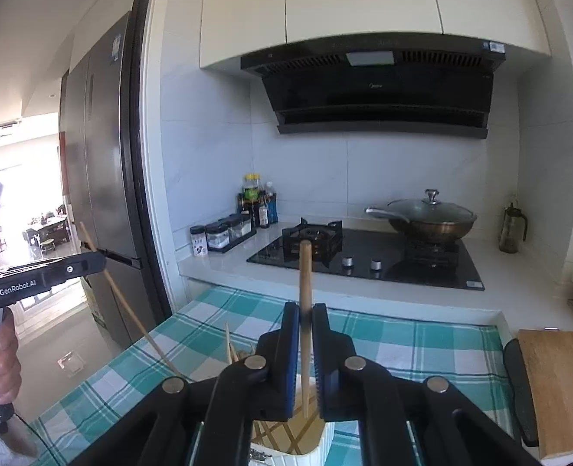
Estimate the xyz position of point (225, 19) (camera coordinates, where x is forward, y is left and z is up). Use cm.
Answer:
(76.1, 24.9, 81.9)

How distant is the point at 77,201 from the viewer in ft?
3.835

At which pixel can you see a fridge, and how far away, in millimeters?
(99, 181), 959 millimeters

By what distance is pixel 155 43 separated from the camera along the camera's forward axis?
64.8 centimetres

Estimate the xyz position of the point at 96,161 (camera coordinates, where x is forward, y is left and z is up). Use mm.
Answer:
(935, 847, 320)

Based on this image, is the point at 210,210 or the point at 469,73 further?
the point at 210,210

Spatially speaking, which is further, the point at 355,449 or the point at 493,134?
the point at 493,134

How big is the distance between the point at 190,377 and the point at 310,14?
1.050 m

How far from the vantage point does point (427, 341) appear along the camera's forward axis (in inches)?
20.09

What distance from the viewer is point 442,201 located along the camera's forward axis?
38.62 inches

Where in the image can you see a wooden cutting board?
[568, 385]

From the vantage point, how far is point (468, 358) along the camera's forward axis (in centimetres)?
42.9

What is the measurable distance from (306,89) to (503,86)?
851 millimetres

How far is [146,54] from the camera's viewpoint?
2.096 ft

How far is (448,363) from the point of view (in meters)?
0.432

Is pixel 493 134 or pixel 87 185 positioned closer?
pixel 493 134

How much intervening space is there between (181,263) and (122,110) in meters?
0.600

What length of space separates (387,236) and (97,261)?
3.308ft

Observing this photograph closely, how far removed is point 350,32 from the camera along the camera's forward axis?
61.8 centimetres
